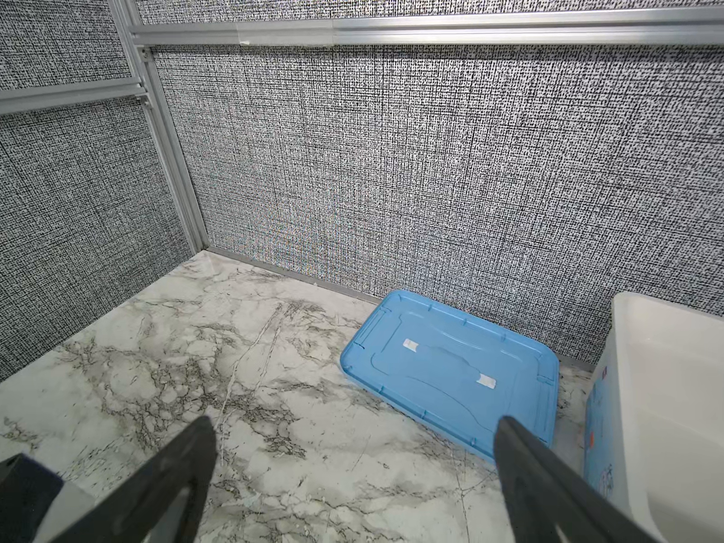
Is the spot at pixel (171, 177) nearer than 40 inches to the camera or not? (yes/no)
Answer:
Yes
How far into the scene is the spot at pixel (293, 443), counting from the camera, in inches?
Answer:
About 17.7 inches
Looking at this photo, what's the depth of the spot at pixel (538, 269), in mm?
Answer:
About 546 millimeters
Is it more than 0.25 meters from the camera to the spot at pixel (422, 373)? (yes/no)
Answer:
Yes
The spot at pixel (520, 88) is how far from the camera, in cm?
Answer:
About 42.4 centimeters
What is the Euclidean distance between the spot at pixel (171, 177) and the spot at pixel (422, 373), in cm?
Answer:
About 76.4 centimeters
